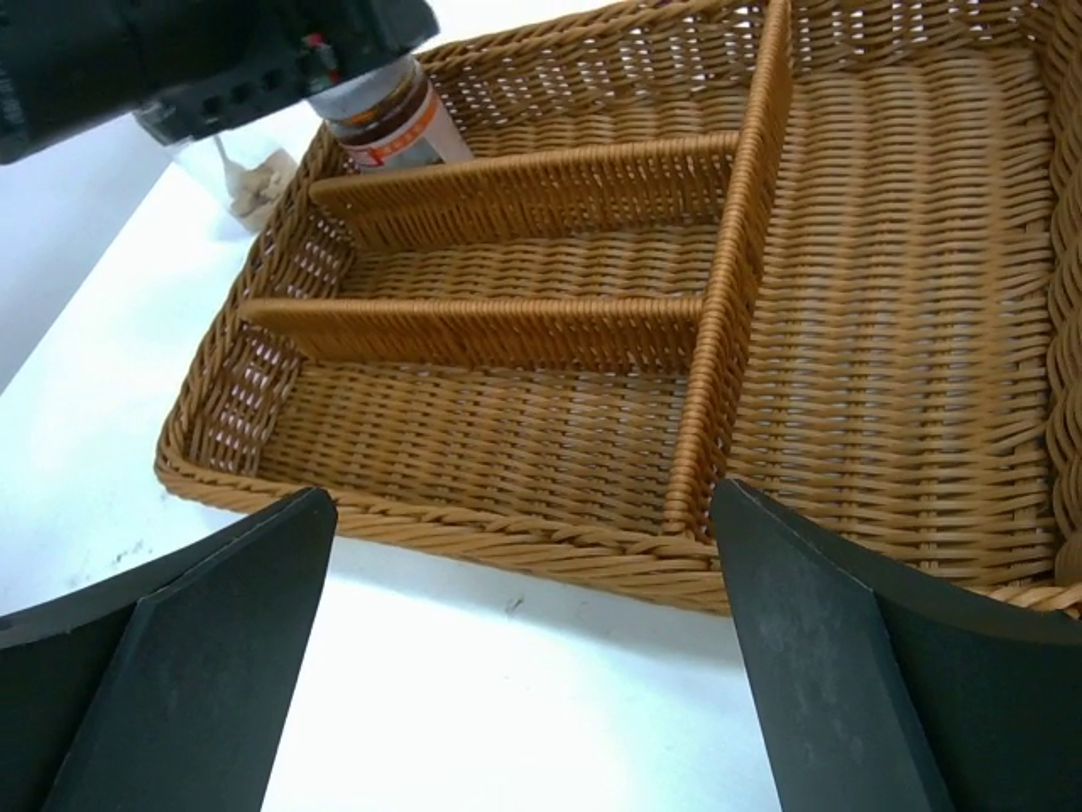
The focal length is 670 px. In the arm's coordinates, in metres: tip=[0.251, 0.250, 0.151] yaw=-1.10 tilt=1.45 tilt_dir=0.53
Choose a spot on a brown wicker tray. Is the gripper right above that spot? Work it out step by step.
Brown wicker tray: at (903, 398)
Where the gripper would land: (627, 590)
Error right in the image ≈ 0.098 m
Error up in the image ≈ 0.072 m
Image right, in the arm's axes = (cos(yaw), sin(yaw)) = (cos(-1.10), sin(-1.10)) = (0.454, -0.891)
Image up, in the arm's axes = (-sin(yaw), cos(yaw)) = (0.891, 0.454)
Move = error right * image right + error up * image up = 0.098 * (0.454, -0.891) + 0.072 * (0.891, 0.454) = (0.109, -0.055) m
New position = tip + move = (0.251, 0.250) + (0.109, -0.055) = (0.360, 0.195) m
Distance to move = sqrt(0.109^2 + (-0.055)^2) = 0.122 m
Lined up (within 0.02 m)? 0.122 >= 0.02, so no
